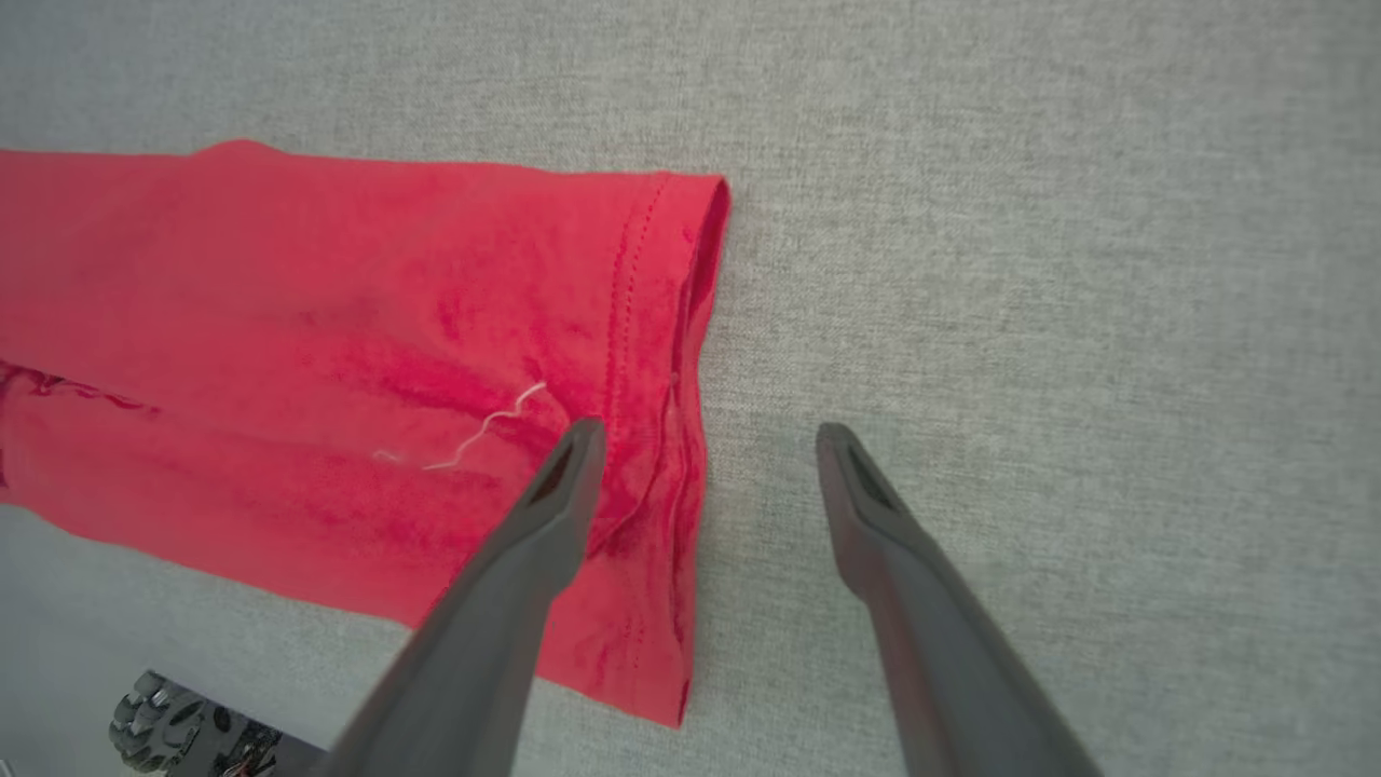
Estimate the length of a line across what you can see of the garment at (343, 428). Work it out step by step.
Actual span ≈ 14.1 cm
Edges: (329, 606), (366, 160)
Apparent span = √((366 − 329)² + (606 − 160)²) = 448 px
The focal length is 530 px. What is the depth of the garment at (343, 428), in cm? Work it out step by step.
Depth = focal length × actual span / apparent span = 530 × 14.1 / 448 = 16.7 cm
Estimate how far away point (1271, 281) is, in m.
0.111
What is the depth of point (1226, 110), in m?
0.112
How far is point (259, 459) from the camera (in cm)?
17.3
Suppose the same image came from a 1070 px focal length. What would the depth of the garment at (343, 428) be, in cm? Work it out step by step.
Depth = focal length × actual span / apparent span = 1070 × 14.1 / 448 = 33.7 cm
